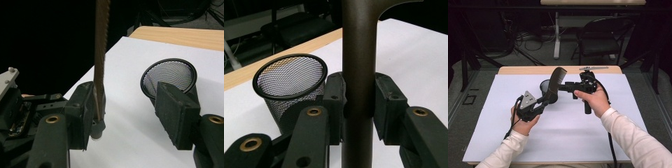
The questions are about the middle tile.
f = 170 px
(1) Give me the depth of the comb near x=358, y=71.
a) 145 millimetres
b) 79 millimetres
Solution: b
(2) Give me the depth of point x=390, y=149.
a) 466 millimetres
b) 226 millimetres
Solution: b
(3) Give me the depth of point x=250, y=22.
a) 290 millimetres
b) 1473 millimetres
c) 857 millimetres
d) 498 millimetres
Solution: b
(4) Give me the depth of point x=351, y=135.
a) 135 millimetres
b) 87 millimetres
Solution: b
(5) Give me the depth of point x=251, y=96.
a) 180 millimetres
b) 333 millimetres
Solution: b
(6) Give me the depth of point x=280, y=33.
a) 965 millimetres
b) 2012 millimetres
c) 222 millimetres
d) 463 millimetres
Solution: a
